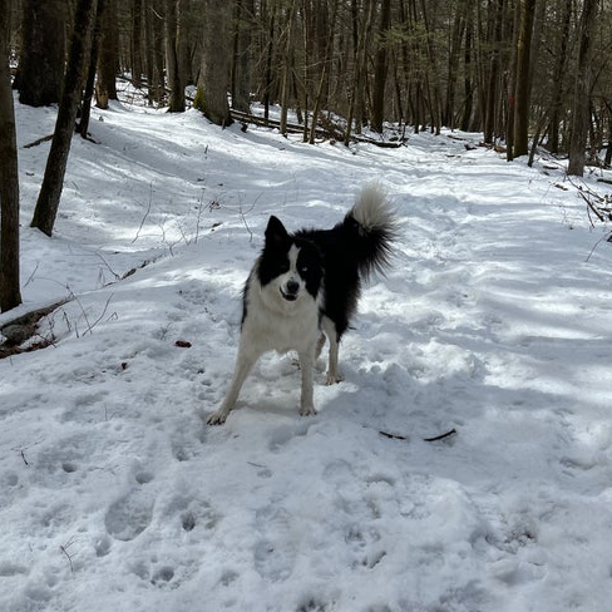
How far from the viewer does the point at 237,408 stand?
13.1 feet

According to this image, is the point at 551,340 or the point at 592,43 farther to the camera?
the point at 592,43

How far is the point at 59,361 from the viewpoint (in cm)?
426

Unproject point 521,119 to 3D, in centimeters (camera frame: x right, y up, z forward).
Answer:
(636, 550, 1693)

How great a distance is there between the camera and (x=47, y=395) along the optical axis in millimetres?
3821

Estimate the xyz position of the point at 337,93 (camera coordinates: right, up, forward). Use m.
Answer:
(1.38, 9.09, 24.80)

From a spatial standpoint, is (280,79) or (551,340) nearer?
(551,340)

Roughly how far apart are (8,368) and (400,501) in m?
3.04

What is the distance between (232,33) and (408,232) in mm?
13839

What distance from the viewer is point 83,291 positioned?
6.54 m

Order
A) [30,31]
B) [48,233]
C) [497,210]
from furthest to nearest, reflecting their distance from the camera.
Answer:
[30,31]
[497,210]
[48,233]

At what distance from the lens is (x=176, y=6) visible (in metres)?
18.2

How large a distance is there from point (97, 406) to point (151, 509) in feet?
3.55

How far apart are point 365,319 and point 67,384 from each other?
2.89 m

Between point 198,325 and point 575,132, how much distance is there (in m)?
12.2

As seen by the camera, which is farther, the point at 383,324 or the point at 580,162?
the point at 580,162

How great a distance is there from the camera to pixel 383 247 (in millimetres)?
5060

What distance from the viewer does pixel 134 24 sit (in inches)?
901

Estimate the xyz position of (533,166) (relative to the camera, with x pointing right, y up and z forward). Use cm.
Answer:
(644, 395, 1614)

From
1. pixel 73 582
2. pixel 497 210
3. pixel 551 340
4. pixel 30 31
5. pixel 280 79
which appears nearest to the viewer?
pixel 73 582

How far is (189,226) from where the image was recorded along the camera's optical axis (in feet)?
32.8

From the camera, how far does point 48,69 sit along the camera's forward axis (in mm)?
12614

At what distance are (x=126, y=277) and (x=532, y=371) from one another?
465 centimetres
